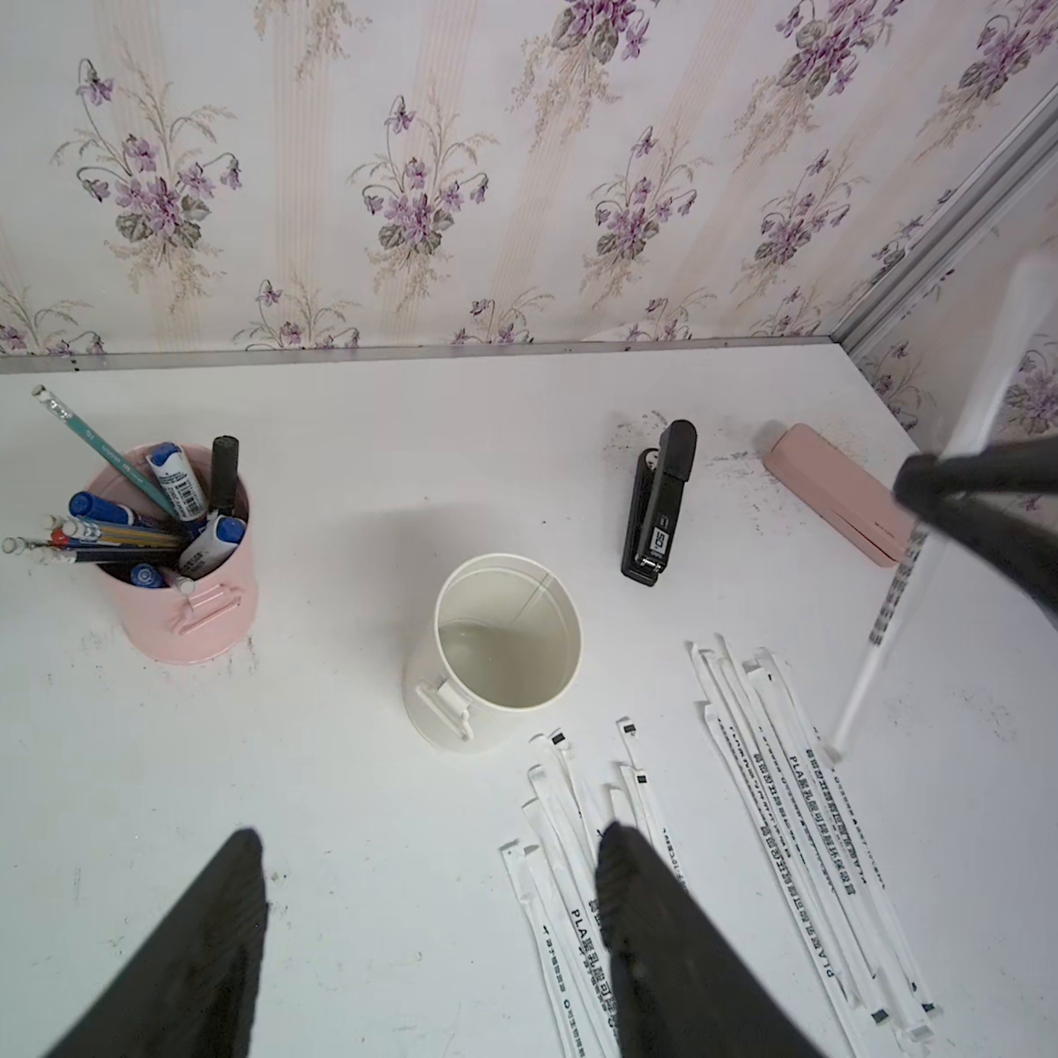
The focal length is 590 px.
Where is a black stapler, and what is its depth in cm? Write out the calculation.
Position in the image: (662, 506)
Edge pixels: (635, 581), (676, 419)
Apparent span = sqrt((676 - 635)^2 + (581 - 419)^2) = 167 px
Physical span: about 15.1 cm
Depth = focal length * physical span / apparent span = 590 * 15.1 / 167 = 53.3 cm
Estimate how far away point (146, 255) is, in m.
0.489
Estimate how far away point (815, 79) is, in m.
0.543
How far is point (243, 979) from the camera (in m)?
0.069
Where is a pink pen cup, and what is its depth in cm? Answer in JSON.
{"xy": [199, 614], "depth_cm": 34.7}
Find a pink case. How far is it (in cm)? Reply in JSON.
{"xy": [835, 496], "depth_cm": 61.2}
